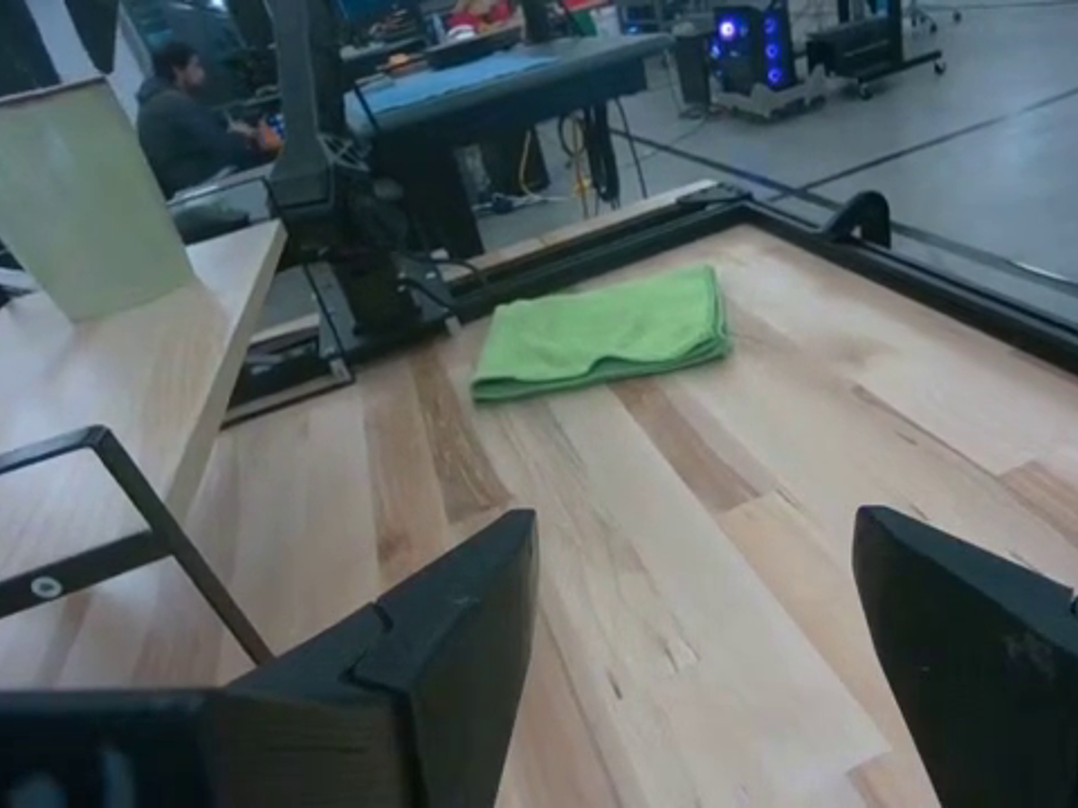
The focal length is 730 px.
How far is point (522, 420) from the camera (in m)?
0.511
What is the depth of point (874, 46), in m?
4.385
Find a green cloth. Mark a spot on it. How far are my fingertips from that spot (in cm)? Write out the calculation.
Where the fingertips would meet: at (697, 531), depth ~ 10.9 cm
Green cloth: at (641, 326), depth ~ 56.8 cm
Forward = object depth - fingertip depth = 56.8 - 10.9 = 45.9 cm
Right of the fingertips ~ 0.1 cm
Down from the fingertips ~ -8.1 cm
Straight-line distance = sqrt(forward**2 + right**2 + down**2) = sqrt(45.9**2 + 0.1**2 + (-8.1)**2) = 46.6 cm
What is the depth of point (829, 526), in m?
0.361
